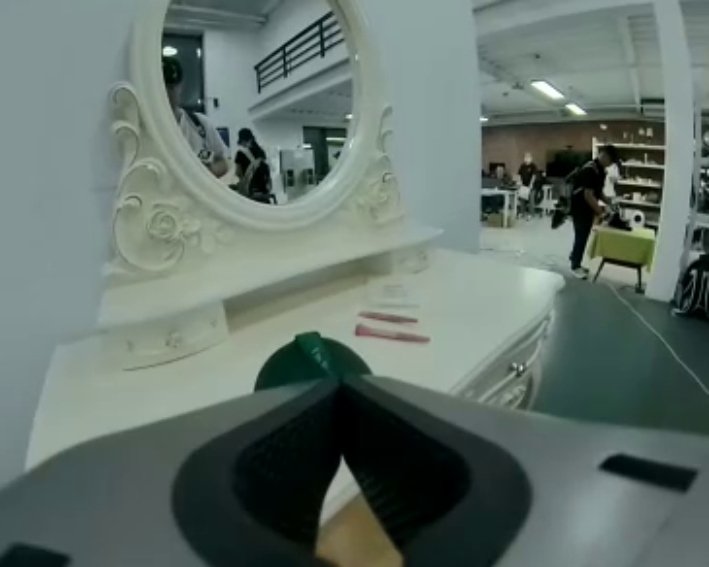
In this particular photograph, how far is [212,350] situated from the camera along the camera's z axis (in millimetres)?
435

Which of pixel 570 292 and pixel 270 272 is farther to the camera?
pixel 570 292

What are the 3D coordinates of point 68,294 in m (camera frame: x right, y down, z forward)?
(-0.503, 0.040, 0.396)

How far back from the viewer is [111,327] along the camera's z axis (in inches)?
12.95

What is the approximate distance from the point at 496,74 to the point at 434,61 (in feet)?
12.786

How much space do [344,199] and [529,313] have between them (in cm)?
45.8

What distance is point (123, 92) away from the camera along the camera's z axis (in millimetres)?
315

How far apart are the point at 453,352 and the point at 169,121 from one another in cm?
57.5

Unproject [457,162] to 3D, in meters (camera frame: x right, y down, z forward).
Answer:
(0.380, -0.430, 0.980)

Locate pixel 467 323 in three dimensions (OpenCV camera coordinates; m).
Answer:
(0.191, 0.071, 0.494)

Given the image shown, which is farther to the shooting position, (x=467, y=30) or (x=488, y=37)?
(x=488, y=37)

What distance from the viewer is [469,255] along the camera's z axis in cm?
82.7

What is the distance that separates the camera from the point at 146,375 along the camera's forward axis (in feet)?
1.203

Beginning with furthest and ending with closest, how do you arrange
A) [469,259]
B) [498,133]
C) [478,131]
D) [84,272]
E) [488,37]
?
1. [498,133]
2. [488,37]
3. [478,131]
4. [469,259]
5. [84,272]

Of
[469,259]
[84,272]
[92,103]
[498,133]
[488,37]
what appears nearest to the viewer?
[92,103]

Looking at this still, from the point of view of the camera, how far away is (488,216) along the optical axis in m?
5.092

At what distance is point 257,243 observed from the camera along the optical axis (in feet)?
1.840

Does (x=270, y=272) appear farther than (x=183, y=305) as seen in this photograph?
Yes

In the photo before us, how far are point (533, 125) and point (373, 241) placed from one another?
5590 millimetres

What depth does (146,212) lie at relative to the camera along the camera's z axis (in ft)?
1.340

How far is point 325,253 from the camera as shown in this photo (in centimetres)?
59.4

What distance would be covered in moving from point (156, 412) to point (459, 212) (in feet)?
3.498

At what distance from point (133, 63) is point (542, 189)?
235.00 inches
